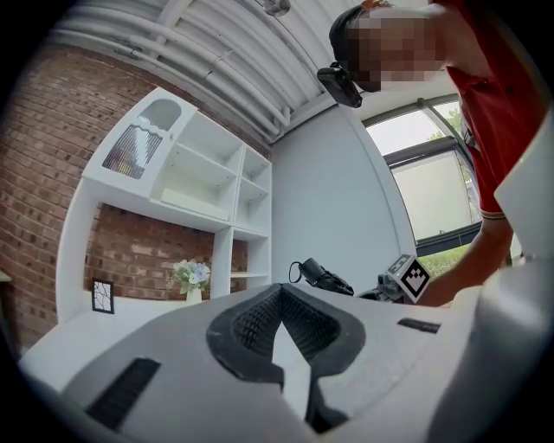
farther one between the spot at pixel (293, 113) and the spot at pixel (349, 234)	spot at pixel (293, 113)
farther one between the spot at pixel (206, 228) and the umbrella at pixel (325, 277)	spot at pixel (206, 228)
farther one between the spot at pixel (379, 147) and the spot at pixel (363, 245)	spot at pixel (379, 147)
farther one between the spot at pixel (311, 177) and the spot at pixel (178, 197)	spot at pixel (311, 177)
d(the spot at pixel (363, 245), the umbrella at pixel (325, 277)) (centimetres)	72
